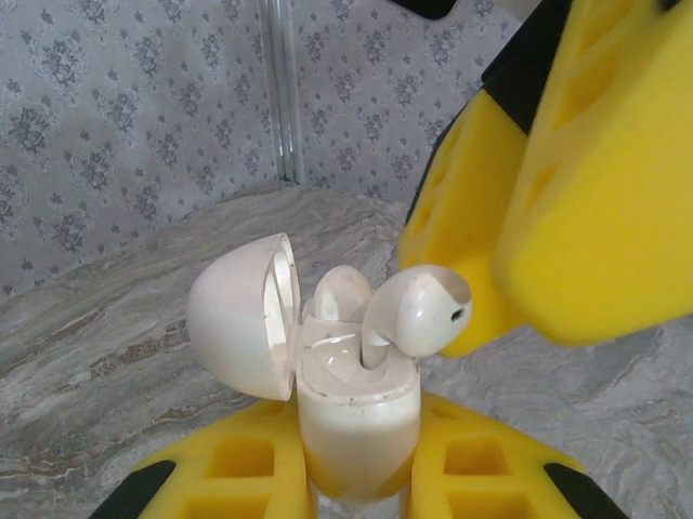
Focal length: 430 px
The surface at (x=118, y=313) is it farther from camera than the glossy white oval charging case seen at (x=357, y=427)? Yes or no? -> Yes
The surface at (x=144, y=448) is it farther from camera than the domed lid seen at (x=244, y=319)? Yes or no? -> Yes
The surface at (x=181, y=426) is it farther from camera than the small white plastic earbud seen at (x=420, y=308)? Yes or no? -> Yes
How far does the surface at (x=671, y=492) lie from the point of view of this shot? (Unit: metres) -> 0.264 metres
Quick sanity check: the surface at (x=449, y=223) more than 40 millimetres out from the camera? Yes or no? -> Yes
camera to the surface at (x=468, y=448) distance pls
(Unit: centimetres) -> 7.0 centimetres
